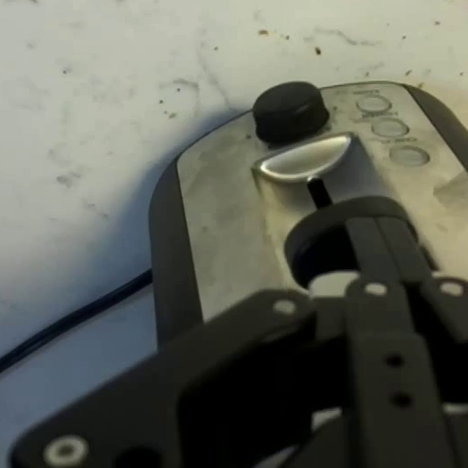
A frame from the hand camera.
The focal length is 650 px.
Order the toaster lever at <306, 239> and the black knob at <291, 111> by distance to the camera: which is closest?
The toaster lever, it seems.
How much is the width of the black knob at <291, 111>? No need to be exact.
My estimate is 3 centimetres.
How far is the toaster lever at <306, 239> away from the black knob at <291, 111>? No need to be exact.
Best guess: 6 centimetres.
